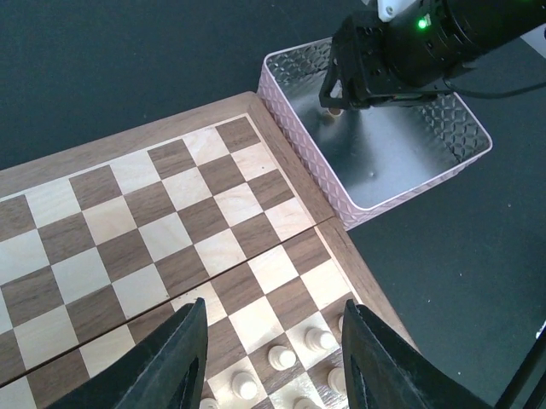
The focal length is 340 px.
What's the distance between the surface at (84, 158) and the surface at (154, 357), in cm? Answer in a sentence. From the surface at (84, 158) to the surface at (154, 357) it is 24.5 centimetres.
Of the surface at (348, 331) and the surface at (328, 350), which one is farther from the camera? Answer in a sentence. Of the surface at (328, 350) and the surface at (348, 331), the more distant from the viewpoint is the surface at (328, 350).
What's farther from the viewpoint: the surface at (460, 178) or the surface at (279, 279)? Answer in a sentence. From the camera's viewpoint, the farther of the surface at (460, 178) and the surface at (279, 279) is the surface at (460, 178).
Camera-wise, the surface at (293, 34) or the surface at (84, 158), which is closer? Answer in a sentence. Between the surface at (84, 158) and the surface at (293, 34), the nearer to the camera turns out to be the surface at (84, 158).
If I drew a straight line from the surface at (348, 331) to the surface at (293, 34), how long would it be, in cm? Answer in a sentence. The real-world distance between the surface at (348, 331) and the surface at (293, 34) is approximately 38.1 centimetres.
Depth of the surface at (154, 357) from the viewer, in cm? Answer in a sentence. The surface at (154, 357) lies at roughly 6.2 centimetres from the camera.
